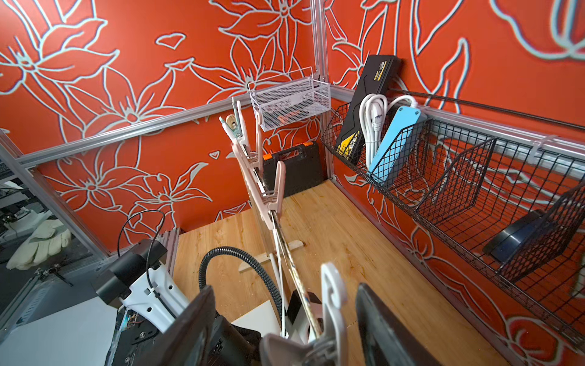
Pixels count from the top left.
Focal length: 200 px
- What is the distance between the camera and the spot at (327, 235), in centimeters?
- 72.6 cm
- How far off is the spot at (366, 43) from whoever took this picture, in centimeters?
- 55.0 cm
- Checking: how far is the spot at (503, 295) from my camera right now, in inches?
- 16.1 in
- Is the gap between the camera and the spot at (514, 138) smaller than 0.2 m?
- no
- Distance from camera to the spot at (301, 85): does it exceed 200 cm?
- no
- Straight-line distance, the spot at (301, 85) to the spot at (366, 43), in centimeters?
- 27.7 cm
